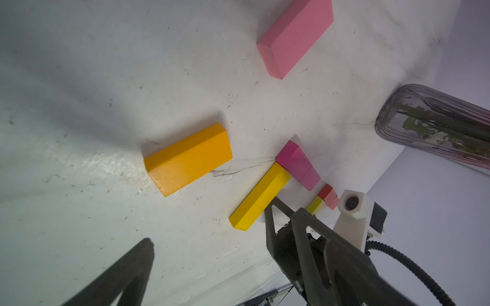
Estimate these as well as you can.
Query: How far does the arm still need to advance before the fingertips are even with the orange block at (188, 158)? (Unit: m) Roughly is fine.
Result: Close to 0.04 m.
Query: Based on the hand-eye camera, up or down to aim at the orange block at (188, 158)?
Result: That's a move up.
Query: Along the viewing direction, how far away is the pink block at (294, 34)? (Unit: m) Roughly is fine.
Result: Depth: 0.12 m.
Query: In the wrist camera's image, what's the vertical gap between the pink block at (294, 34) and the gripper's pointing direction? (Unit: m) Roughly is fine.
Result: 0.10 m up relative to the gripper axis.
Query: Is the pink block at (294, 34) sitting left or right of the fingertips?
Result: Right, that's it.
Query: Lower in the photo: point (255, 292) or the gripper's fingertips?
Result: In the photo, point (255, 292) appears lower than the gripper's fingertips.
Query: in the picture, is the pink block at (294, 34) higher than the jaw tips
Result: Yes.
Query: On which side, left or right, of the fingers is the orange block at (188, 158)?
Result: Hmm, left.
